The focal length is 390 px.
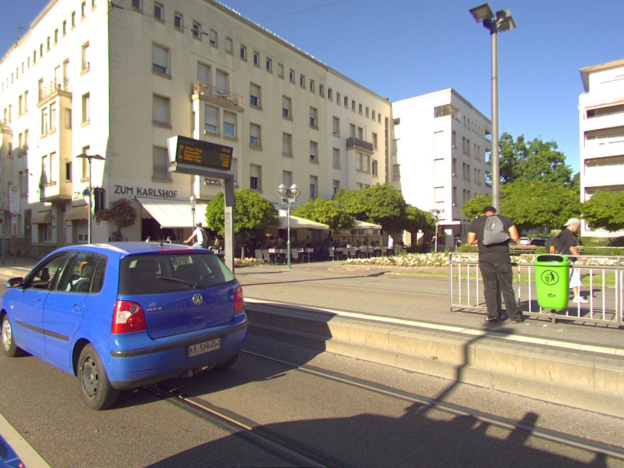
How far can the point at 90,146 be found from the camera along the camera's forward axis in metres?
23.6

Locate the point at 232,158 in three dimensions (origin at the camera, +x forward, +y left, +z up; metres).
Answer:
(9.91, 2.05, 1.88)

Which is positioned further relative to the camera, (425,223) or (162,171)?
(425,223)

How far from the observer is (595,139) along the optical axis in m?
41.6

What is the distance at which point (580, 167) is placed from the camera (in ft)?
138

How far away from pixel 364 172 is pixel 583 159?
22.3 meters

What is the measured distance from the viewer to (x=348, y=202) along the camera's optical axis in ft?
117

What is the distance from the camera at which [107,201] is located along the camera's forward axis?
22.1 meters

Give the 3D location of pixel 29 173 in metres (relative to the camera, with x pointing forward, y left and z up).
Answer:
(30.93, 23.39, 4.86)

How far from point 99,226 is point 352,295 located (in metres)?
19.8

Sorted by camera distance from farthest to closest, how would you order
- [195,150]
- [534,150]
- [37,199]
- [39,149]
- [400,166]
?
[534,150], [400,166], [37,199], [39,149], [195,150]

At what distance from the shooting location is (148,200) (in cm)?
2380

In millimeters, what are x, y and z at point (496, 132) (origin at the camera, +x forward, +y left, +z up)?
(6087, -2793, 1508)

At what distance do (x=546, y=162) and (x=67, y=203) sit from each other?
231ft

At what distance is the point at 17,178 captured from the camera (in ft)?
108

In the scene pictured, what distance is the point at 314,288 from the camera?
32.4 feet

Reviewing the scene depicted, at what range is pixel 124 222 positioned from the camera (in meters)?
21.9

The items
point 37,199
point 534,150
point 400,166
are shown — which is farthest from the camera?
point 534,150

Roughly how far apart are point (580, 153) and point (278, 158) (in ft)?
105

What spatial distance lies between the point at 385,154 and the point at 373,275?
123 feet

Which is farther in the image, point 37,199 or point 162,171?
point 37,199

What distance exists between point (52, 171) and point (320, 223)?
1918 centimetres
